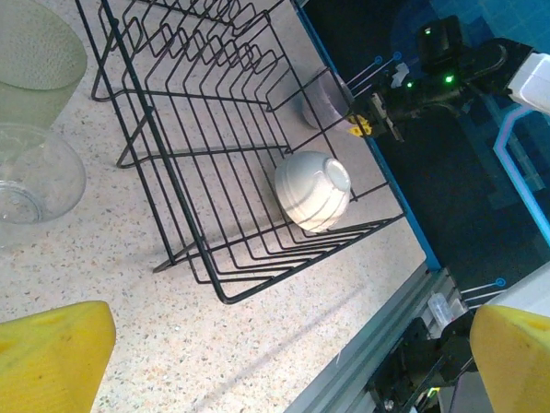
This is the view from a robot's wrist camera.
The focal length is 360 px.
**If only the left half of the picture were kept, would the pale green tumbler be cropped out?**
No.

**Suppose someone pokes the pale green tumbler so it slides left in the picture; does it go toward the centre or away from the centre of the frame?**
Away from the centre.

